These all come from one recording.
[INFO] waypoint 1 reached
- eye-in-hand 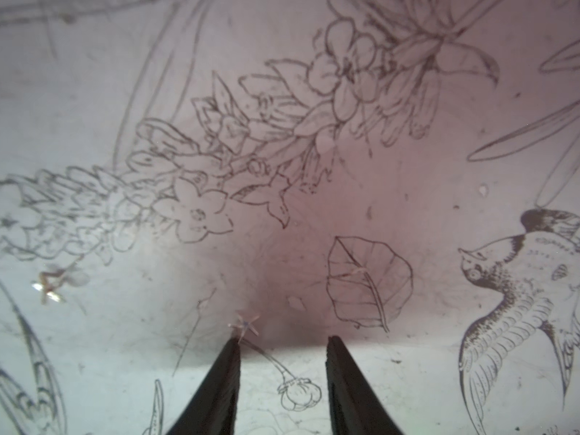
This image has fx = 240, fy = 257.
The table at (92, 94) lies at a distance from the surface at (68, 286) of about 5.7 cm.
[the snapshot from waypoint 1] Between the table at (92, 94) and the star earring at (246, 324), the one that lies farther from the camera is the star earring.
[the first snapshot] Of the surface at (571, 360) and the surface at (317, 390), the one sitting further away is the surface at (571, 360).
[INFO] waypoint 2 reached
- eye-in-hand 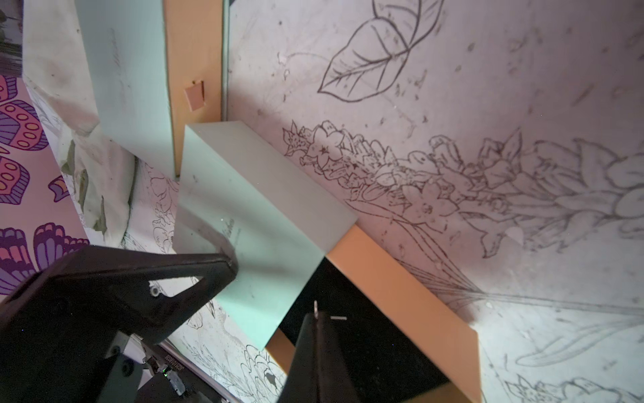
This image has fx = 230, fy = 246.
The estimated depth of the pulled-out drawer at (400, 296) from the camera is 9.3 cm.
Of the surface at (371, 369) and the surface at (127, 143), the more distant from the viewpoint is the surface at (127, 143).
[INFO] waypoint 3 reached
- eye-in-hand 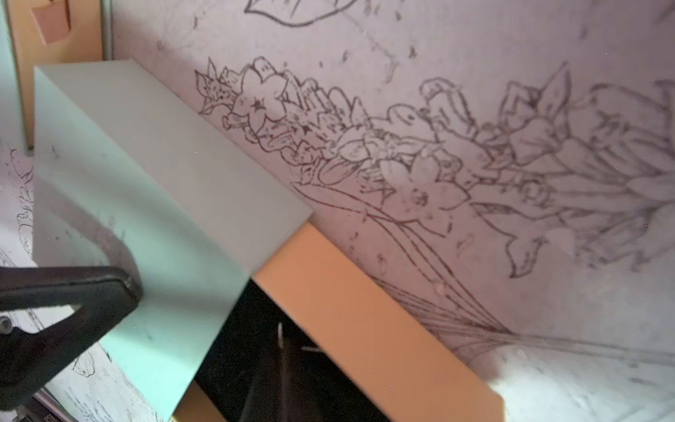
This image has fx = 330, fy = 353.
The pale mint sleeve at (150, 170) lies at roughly 8.0 cm from the camera.
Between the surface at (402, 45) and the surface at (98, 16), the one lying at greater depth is the surface at (98, 16).
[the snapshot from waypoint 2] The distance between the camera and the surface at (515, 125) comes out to 7.6 cm.
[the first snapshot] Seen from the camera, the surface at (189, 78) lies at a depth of 6.1 cm.
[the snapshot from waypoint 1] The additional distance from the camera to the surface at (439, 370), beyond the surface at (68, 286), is 4.5 cm.
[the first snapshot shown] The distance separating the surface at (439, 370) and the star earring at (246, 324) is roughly 9.9 cm.
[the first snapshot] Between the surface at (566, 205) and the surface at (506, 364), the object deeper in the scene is the surface at (506, 364).
